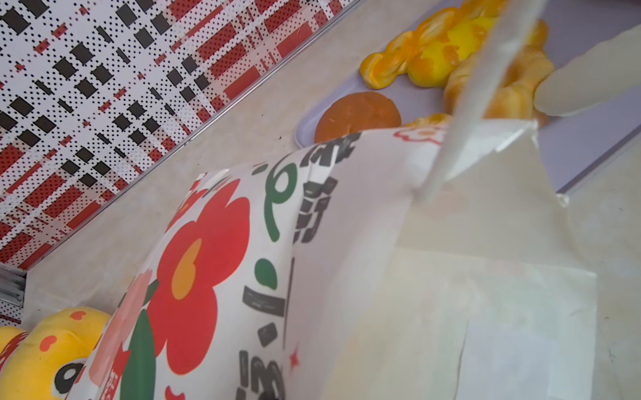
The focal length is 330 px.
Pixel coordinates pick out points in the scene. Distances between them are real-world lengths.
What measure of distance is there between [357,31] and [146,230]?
1.342 ft

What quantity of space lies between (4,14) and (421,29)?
0.50 meters

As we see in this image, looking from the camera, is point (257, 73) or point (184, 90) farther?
point (257, 73)

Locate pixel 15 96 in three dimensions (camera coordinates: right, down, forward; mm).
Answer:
(-417, -133, 417)

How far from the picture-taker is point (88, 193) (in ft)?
1.77

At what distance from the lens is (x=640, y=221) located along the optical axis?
264 millimetres

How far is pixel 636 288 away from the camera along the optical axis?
0.24 metres

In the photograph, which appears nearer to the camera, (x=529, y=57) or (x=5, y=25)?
(x=529, y=57)

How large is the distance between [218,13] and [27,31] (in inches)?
9.92

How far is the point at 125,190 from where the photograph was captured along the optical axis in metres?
0.56

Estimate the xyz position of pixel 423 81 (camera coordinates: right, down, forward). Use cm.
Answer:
(11.1, -12.1, 39.3)

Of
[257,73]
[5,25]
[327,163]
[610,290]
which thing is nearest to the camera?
[327,163]

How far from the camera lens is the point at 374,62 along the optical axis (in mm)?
417

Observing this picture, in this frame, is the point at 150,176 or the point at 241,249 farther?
the point at 150,176

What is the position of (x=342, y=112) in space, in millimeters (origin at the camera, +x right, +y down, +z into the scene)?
(20, -83, 356)

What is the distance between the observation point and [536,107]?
30.7 centimetres

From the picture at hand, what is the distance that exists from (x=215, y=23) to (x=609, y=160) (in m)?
0.50

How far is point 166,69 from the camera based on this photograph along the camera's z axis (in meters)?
0.51

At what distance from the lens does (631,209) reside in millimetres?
270

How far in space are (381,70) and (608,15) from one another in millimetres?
213

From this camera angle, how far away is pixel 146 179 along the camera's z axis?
0.52 metres

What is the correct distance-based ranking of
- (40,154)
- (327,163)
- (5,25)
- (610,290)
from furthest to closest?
1. (40,154)
2. (5,25)
3. (610,290)
4. (327,163)

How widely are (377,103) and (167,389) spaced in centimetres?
30.9
